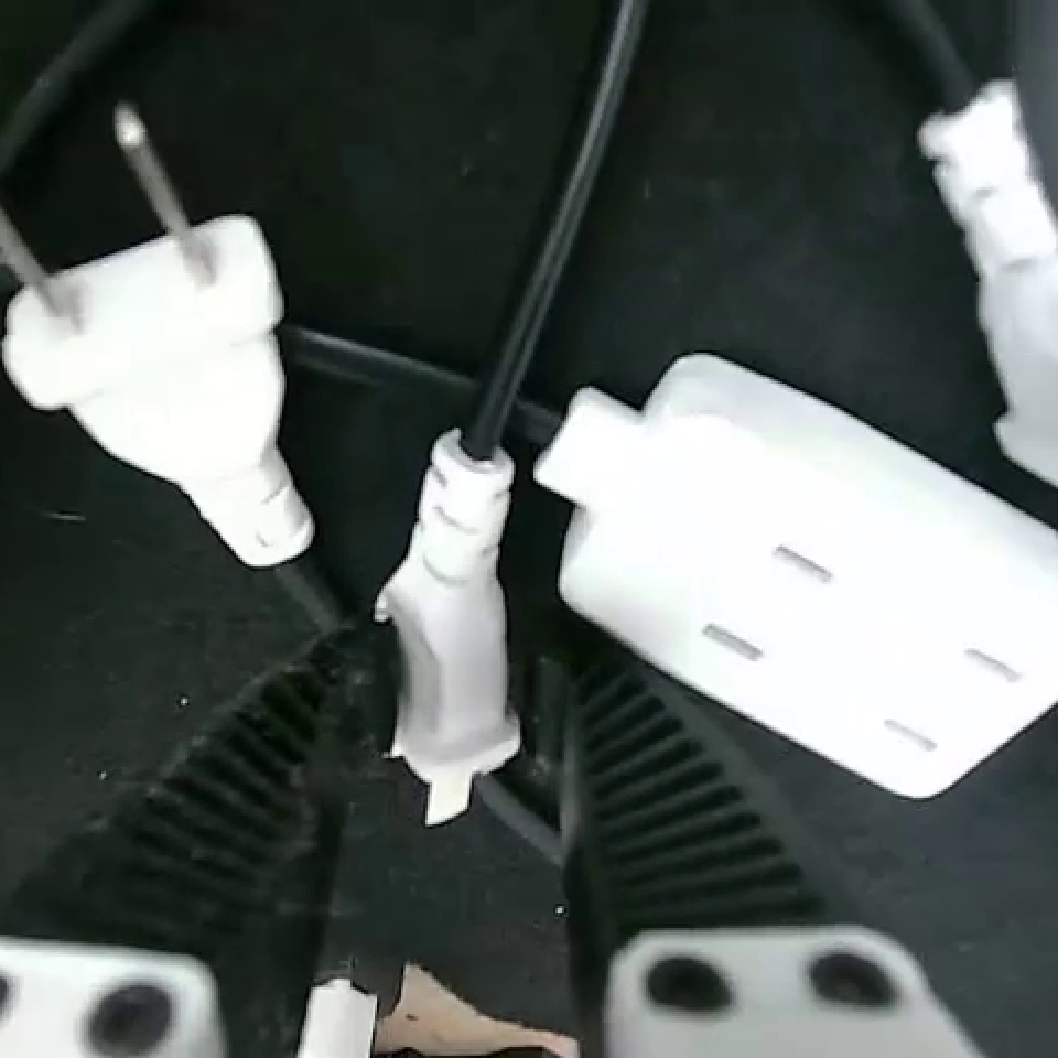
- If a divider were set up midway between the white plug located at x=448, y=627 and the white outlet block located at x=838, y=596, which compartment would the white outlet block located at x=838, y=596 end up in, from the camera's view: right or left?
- Right
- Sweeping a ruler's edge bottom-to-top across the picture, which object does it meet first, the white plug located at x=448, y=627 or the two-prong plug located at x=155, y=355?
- The white plug
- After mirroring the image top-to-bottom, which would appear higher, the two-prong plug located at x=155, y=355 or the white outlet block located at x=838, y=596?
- The white outlet block
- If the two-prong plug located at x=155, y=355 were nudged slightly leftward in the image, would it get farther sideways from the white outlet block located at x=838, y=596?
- Yes
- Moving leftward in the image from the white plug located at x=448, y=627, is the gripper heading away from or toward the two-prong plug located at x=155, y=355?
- Toward
